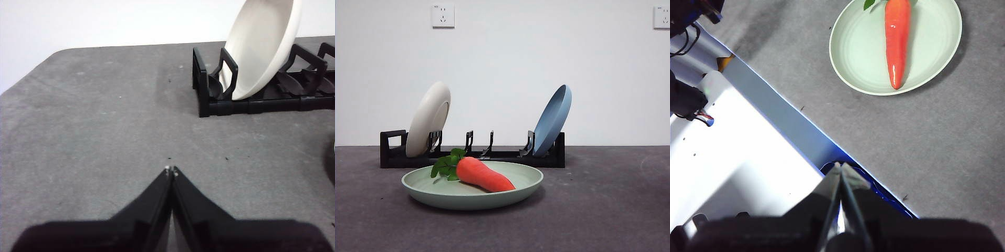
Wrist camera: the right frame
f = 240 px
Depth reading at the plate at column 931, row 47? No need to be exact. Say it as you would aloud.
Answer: Fourteen inches.
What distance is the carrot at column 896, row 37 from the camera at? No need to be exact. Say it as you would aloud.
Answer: Fourteen inches.
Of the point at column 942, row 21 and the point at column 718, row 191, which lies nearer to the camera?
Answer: The point at column 942, row 21.
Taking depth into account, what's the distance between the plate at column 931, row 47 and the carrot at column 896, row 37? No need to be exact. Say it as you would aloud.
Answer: Two inches.
